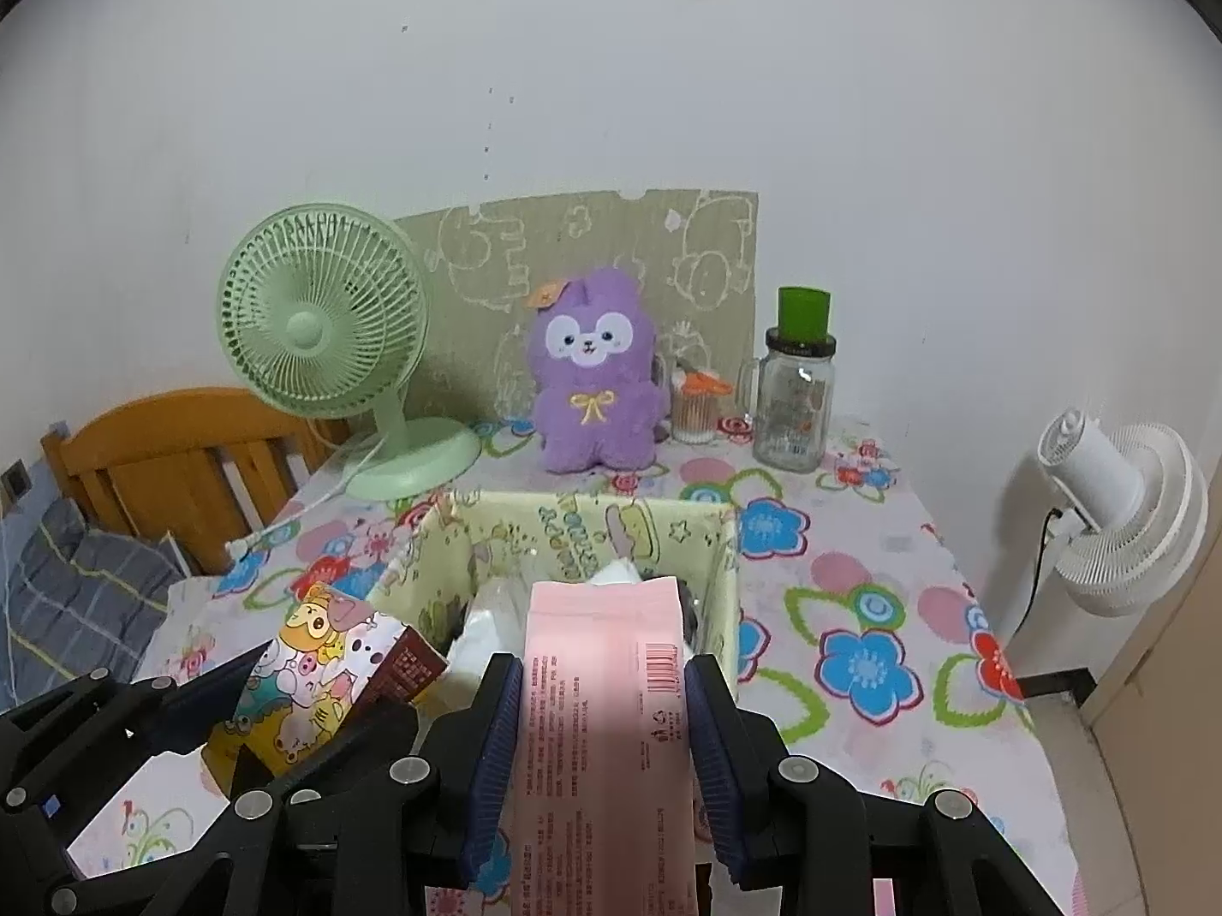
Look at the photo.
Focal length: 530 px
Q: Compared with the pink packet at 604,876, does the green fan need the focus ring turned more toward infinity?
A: yes
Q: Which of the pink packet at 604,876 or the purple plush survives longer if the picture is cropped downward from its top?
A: the pink packet
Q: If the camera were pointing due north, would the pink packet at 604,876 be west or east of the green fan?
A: east
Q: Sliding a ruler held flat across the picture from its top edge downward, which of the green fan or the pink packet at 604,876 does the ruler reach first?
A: the green fan
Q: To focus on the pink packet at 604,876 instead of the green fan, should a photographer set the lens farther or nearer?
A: nearer
